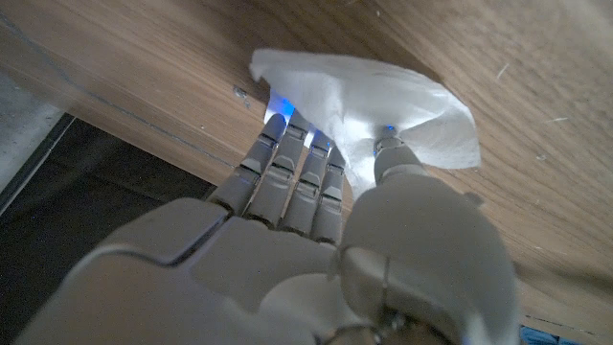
Of the spot at pixel (505, 171) and the spot at pixel (532, 112), the one in front from the camera's view is the spot at pixel (532, 112).
The camera is separated from the spot at pixel (199, 153) by 29.0 centimetres.
For the spot at pixel (519, 82) versus the spot at pixel (513, 137), closer to the camera is the spot at pixel (519, 82).
The spot at pixel (228, 27) lies at roughly 10.7 centimetres from the camera.
Along the camera's viewing axis, the spot at pixel (474, 82) is 8.7 centimetres out.
Going straight from the spot at pixel (532, 112) to the spot at pixel (513, 137) covers 1.5 centimetres.
